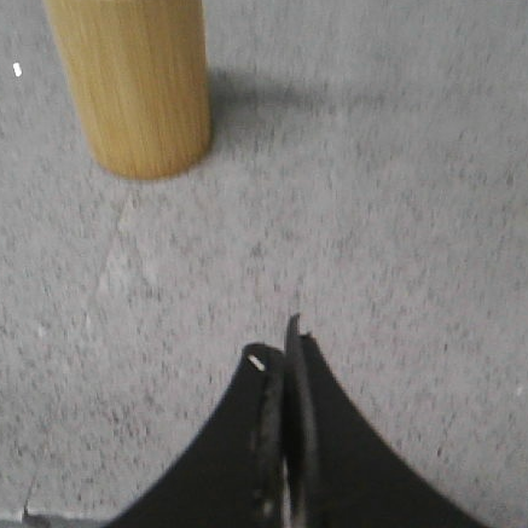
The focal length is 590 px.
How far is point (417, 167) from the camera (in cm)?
38.4
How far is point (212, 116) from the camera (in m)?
0.412
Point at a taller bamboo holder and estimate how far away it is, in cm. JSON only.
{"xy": [127, 29], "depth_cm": 28.7}
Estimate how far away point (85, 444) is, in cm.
27.5
